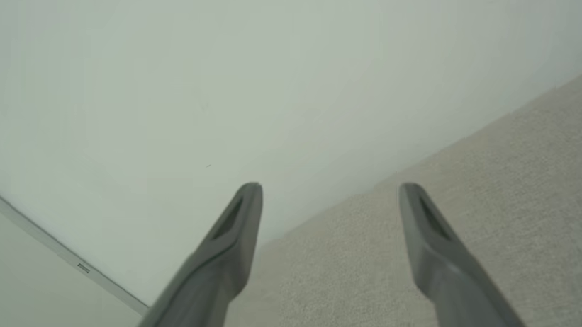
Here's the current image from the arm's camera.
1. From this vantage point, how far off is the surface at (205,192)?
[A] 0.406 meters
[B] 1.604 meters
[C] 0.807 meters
C
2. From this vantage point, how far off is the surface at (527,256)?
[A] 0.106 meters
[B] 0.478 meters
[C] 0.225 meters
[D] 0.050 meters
C
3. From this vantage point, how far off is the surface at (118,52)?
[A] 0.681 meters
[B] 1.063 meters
A
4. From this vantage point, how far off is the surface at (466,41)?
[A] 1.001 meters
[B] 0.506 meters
B
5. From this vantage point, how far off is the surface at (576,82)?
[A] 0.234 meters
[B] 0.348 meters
B
